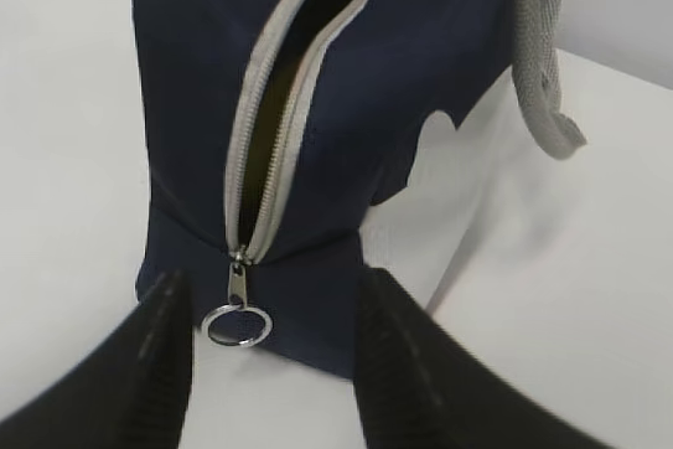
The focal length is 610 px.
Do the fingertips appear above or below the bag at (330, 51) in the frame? The fingertips appear below the bag at (330, 51) in the frame.
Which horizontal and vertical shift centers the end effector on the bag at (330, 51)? That's 0.8 inches to the right and 1.1 inches up.
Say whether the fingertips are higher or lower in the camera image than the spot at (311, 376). In the camera image, the fingertips appear higher than the spot at (311, 376).
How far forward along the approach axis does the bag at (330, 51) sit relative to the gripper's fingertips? About 4.1 inches, forward only.
